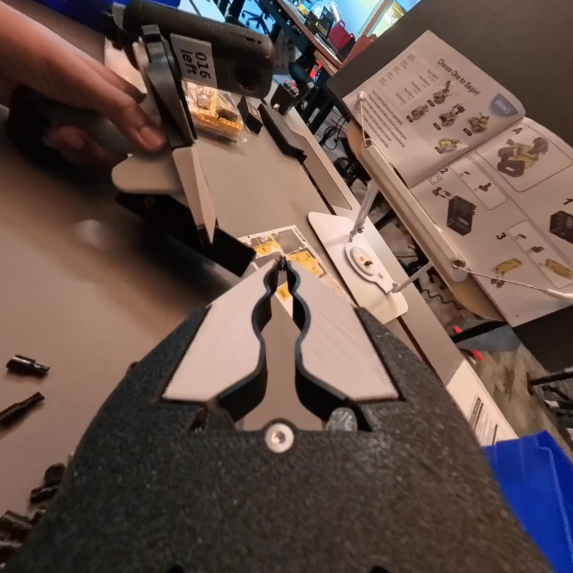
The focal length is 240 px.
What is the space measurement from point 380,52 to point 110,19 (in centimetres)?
33.8

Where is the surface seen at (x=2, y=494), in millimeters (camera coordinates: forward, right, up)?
(107, -126, -92)

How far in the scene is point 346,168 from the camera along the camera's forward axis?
2612 mm

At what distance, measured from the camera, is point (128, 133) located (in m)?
0.161

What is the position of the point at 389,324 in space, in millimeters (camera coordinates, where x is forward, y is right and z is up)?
(393, 168, -63)

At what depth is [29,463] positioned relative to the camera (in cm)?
11.5

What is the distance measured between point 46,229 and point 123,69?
0.848 feet

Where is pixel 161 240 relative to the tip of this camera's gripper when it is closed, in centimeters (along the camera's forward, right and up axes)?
(6.9, -11.5, 2.8)

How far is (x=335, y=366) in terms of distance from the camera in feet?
0.240

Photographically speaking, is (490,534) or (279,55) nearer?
(490,534)

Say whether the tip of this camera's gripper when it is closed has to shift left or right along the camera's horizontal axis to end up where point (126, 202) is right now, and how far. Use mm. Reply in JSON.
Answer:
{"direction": "left", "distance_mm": 116}

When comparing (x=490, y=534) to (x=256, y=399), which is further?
(x=256, y=399)

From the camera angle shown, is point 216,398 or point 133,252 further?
point 133,252

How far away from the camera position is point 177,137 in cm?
15.9

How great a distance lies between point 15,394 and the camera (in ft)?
0.406

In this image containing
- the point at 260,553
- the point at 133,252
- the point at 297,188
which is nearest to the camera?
the point at 260,553

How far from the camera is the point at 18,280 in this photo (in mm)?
148

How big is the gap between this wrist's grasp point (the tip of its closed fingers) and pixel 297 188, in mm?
349

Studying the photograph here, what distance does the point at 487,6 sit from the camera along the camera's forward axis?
0.933ft

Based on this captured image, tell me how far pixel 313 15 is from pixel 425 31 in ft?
7.718

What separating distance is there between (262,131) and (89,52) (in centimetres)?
27.9

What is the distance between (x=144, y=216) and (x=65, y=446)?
14.5 cm

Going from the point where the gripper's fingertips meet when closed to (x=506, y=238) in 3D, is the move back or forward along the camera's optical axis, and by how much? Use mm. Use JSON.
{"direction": "forward", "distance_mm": 94}

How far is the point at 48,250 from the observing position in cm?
16.5

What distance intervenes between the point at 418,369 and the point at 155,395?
75mm

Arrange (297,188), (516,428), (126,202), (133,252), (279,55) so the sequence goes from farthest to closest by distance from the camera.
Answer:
(279,55)
(516,428)
(297,188)
(133,252)
(126,202)

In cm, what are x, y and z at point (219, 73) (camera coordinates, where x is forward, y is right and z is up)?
(20.9, -5.8, 18.5)
